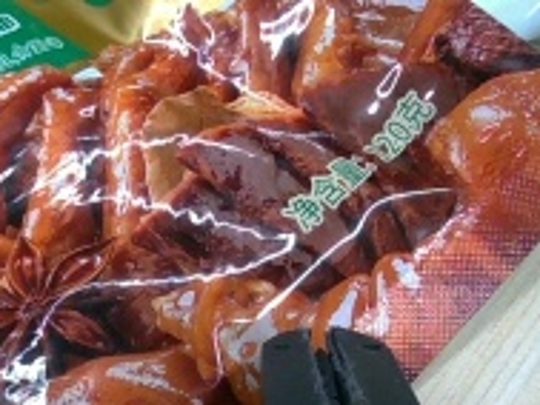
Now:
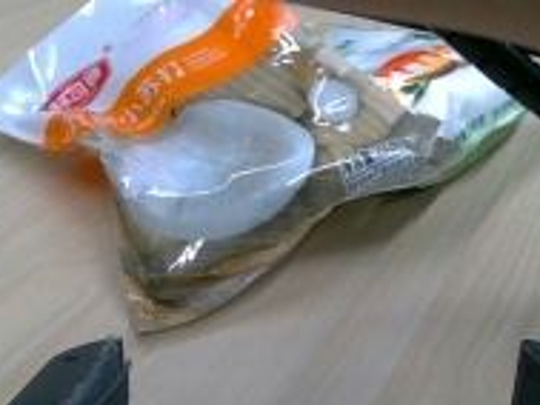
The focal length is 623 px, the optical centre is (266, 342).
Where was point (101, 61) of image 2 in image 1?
out of view
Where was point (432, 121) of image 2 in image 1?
out of view
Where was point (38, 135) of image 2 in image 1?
out of view
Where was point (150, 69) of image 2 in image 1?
out of view
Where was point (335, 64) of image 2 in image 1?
out of view
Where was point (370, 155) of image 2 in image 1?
out of view
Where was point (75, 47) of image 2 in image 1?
out of view
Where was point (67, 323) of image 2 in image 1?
hidden
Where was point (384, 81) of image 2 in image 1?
out of view
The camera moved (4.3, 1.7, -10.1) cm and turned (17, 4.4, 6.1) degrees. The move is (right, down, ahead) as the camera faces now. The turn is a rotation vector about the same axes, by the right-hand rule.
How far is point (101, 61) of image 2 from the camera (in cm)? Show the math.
In image 1: out of view, so can't triangulate
Depth by eye ≈ 32.5 cm
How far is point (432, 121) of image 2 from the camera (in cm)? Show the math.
In image 1: out of view, so can't triangulate
Depth by eye ≈ 27.1 cm
